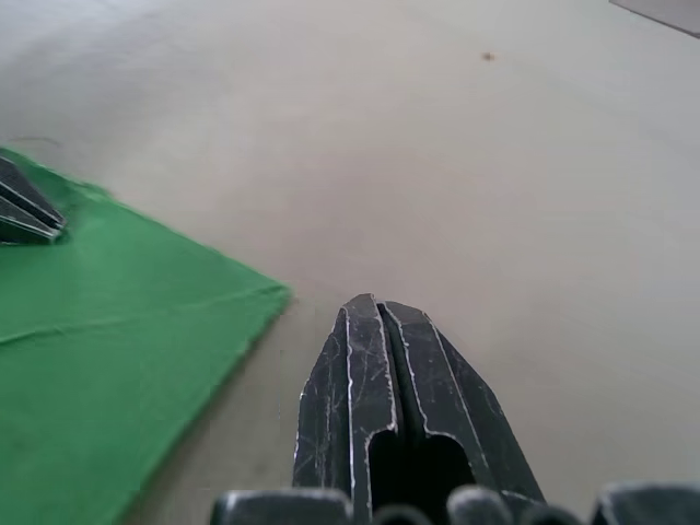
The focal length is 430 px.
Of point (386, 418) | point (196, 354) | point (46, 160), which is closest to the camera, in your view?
point (386, 418)

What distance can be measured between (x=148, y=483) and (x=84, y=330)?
0.139ft

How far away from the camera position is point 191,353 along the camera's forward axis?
10.0 cm

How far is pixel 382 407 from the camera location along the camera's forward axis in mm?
60

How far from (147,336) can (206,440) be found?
0.099 feet

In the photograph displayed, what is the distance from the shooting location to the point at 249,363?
3.92 inches

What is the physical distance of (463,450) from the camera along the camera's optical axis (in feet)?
0.18

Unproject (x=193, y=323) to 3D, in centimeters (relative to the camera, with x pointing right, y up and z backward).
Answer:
(-3.9, -1.6, -10.5)

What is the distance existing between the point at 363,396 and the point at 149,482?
0.05 meters

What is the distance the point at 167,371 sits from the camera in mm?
98

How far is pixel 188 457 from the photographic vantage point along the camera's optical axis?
3.44 inches

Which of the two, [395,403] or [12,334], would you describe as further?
[12,334]

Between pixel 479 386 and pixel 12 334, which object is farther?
pixel 12 334

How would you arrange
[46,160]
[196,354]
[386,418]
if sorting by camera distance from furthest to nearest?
[46,160] > [196,354] > [386,418]

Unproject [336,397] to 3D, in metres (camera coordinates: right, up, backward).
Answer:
(-0.002, -0.021, -0.064)

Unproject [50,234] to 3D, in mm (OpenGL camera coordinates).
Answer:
(-89, 7, -125)

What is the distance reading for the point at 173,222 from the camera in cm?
13.0

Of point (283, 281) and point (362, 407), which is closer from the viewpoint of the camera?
point (362, 407)

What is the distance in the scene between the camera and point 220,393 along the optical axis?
0.10m

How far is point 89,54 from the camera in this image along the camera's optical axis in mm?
180

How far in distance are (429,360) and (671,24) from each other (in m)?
0.22

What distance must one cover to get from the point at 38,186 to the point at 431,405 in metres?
0.14

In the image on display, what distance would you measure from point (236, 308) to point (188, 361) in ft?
0.06
